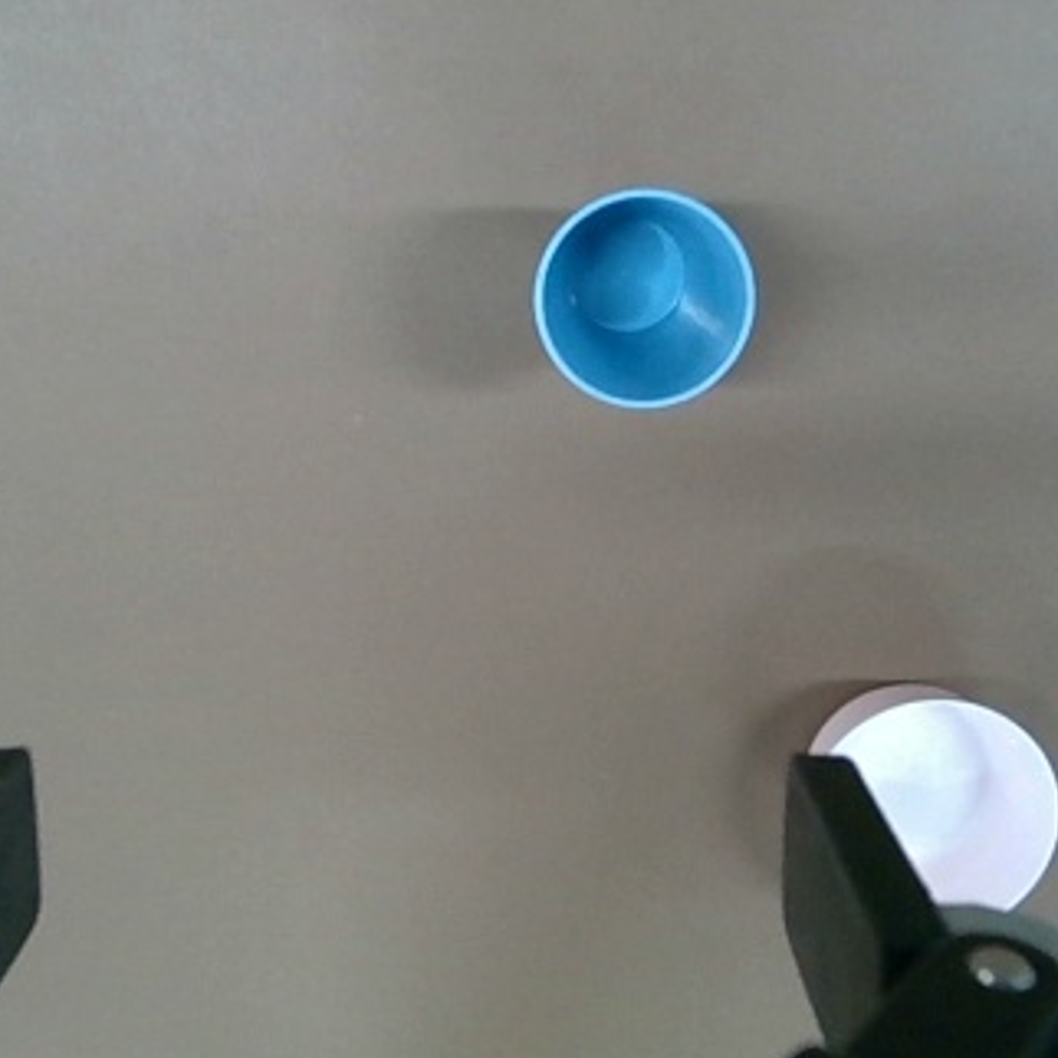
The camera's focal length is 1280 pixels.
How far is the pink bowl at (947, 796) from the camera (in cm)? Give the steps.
Physical size ~ 12.2 cm
Edge pixels: (876, 691), (1039, 880)
Apparent size = sqrt((1039 - 876)**2 + (880 - 691)**2) = 250 px
Depth = focal length * physical size / apparent size = 1280 * 12.2 / 250 = 62.5 cm
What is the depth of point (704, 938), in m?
0.634
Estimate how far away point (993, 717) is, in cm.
59.1
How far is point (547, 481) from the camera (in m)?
0.600
